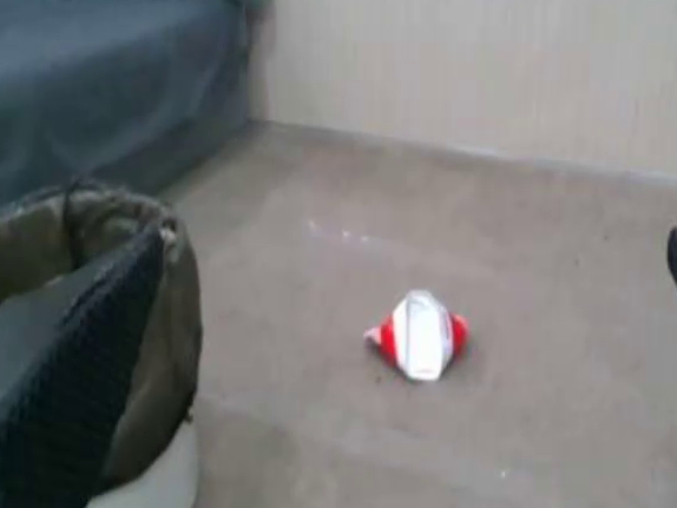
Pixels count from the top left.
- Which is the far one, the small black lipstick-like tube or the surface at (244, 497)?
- No small black lipstick-like tube in view
- From the camera, how far is the trash bin? Roughly is fine.
- 0.58 m
- Give a pixel on a crushed red-and-white cup, and its distance along the optical axis in meters.
- (415, 336), 0.83 m
- The surface at (546, 57) is it farther from camera than the surface at (598, 297)? Write 1 for yes and 0 for no.
- 1
